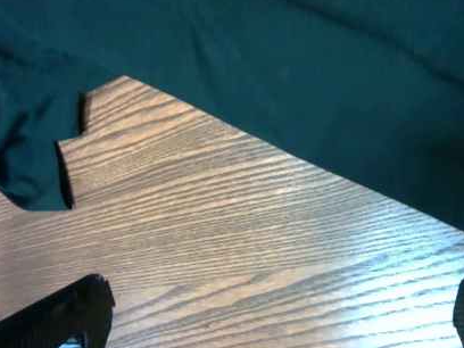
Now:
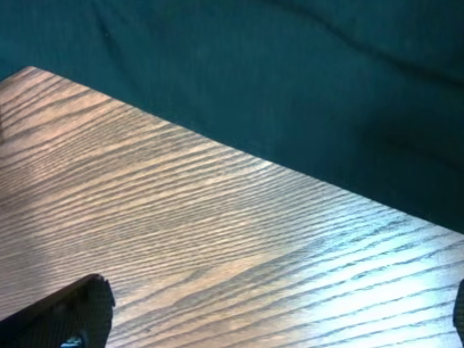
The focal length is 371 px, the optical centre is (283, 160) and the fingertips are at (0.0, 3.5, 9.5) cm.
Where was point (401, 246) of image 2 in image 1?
out of view
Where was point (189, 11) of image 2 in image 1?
[279, 36]
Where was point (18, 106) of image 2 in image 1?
[109, 111]
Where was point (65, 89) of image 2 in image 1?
[153, 97]
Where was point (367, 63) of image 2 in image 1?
[447, 89]
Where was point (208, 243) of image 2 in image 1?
[273, 249]
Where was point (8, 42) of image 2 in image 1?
[112, 55]
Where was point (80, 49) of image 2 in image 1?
[173, 63]
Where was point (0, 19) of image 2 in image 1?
[107, 35]
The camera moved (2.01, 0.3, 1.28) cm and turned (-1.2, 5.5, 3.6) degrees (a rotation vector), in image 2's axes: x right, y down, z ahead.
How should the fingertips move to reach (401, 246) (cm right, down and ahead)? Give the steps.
Match in image 1: out of view, so can't triangulate
Estimated depth ≈ 19.5 cm
Right of the camera = (x - centre x) × depth / focal length = (401 - 283) × 19.5 / 371 = 6.2 cm
Down from the camera = (y - centre y) × depth / focal length = (246 - 160) × 19.5 / 371 = 4.5 cm
Offset = (right, down, depth) - fingertips = (6.2, 4.5, 19.5) - (0.0, 3.5, 9.5) = (6.2, 1.0, 10.0) cm
Between the fingers? no
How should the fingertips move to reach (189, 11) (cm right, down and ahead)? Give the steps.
Match in image 1: (279, 36)
Lens distortion: small
Without the rotation = (279, 36) rotated by (1.2, -5.5, -3.6) degrees = (235, 28)
Shift in x = 235 - 189 = 46 px
Pixels from centre = 235 - 283 = -48 px
Depth = (focal length × move right - pixels from centre × move ahead) / shift = (371 × 2.01 - (-48) × 1.28) / 46 = (745.71 - (-61.44)) / 46 = 807.15 / 46 = 17.5 cm
Right of the camera = (x - centre x) × depth / focal length = (189 - 283) × 17.5 / 371 = -4.4 cm
Down from the camera = (y - centre y) × depth / focal length = (11 - 160) × 17.5 / 371 = -7.0 cm
Offset = (right, down, depth) - fingertips = (-4.4, -7.0, 17.5) - (0.0, 3.5, 9.5) = (-4.4, -10.5, 8.0) cm
Between the fingers? no
